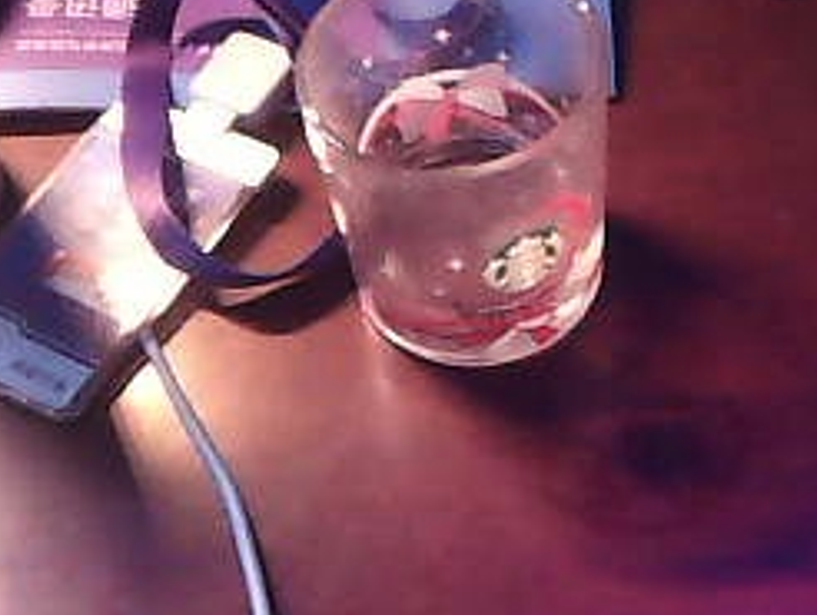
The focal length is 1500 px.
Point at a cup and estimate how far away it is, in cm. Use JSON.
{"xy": [450, 78], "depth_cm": 38.6}
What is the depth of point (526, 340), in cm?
42.1
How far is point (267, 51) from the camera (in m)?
0.485
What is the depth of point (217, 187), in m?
0.458
